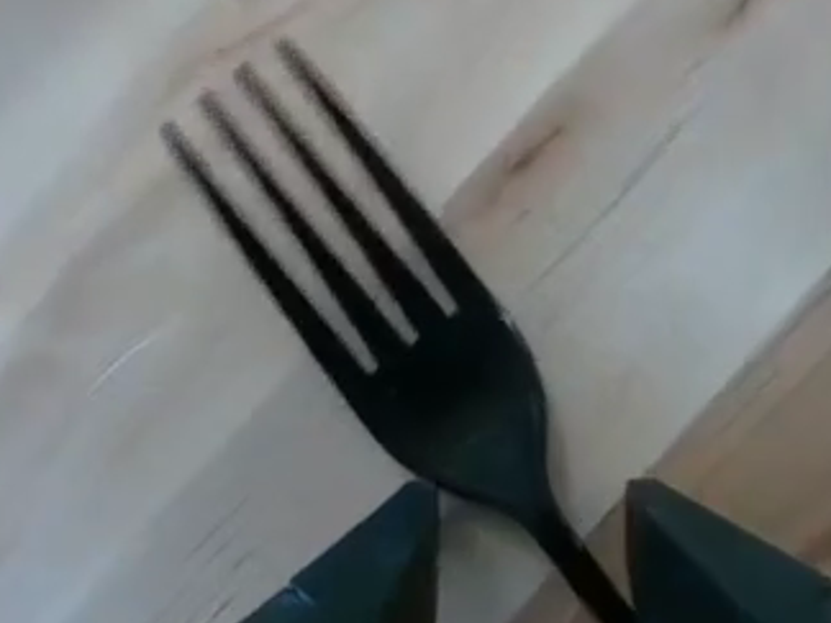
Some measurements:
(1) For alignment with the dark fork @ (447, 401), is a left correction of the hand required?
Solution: Yes
